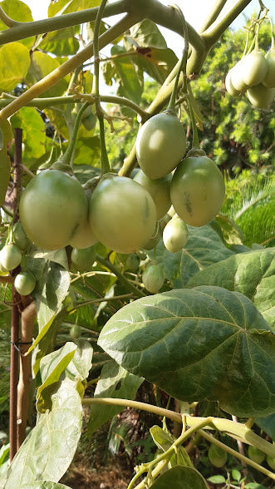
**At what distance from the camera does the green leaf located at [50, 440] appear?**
59.1 cm.

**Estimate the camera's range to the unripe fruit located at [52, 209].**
42.5 cm.

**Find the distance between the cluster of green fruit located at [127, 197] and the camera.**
43.0 cm.

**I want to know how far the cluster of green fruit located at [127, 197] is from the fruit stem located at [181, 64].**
12.7 cm.

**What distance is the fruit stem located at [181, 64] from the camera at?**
48.8 cm.

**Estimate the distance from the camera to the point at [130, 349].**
50.0 cm.

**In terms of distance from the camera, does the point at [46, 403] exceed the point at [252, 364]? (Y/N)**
Y.

